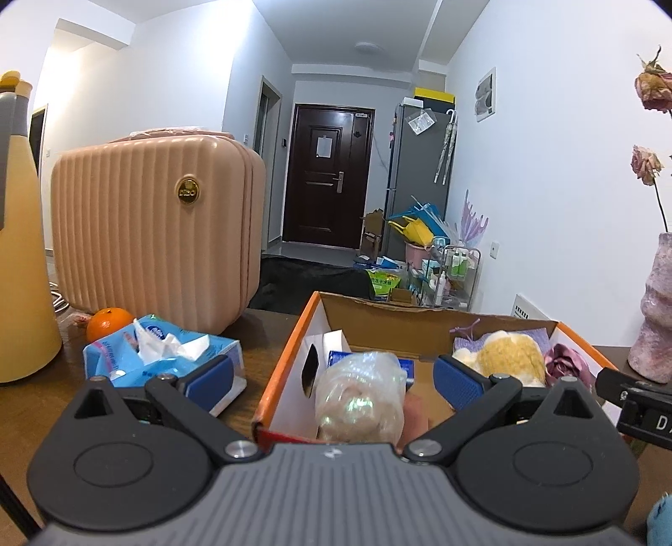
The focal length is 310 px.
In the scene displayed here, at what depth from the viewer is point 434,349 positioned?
0.368 metres

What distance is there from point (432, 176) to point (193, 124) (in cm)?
218.3

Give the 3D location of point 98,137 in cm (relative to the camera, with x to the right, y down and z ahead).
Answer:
(-243.8, -147.0, 229.8)

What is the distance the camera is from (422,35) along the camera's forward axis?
96.20 inches

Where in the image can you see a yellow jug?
(21, 269)

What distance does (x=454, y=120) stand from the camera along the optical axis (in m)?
2.479

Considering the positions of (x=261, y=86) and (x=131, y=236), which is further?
(x=261, y=86)

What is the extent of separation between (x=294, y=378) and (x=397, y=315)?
17.9cm

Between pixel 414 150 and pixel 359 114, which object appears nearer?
pixel 414 150

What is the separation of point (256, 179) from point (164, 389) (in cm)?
32.8

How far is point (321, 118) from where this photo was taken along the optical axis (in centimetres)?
415.4

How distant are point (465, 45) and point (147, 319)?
125.50 inches

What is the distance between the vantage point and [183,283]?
0.314 metres

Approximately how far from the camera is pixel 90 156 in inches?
10.77

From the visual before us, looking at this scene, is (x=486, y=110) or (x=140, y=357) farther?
(x=486, y=110)

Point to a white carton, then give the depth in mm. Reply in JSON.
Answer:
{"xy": [334, 340], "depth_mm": 320}

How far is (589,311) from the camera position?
767 millimetres

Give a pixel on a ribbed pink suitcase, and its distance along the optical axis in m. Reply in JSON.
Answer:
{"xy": [156, 235], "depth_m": 0.299}

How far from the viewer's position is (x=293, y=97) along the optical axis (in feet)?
13.293

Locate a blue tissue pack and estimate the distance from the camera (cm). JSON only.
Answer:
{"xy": [164, 355], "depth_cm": 21.6}

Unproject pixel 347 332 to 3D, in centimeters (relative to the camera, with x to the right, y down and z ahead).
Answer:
(1.6, 6.2, 37.2)
